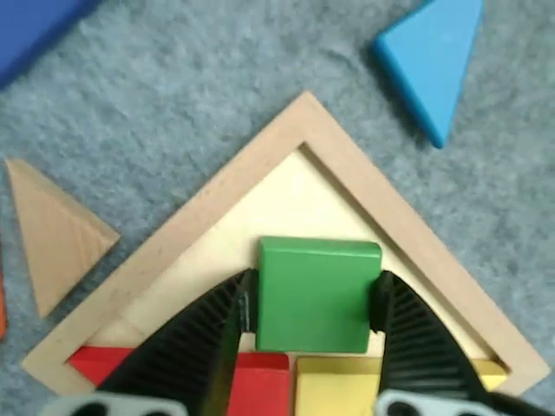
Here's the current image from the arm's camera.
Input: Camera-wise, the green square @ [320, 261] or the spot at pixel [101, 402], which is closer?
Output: The spot at pixel [101, 402].
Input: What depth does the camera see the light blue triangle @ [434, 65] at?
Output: About 9.9 cm.
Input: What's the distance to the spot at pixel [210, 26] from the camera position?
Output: About 10.3 cm.
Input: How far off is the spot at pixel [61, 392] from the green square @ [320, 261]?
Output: About 9.3 cm.
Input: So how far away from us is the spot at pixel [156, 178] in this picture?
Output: About 11.4 cm.
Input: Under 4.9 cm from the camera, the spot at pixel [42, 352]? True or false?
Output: False.
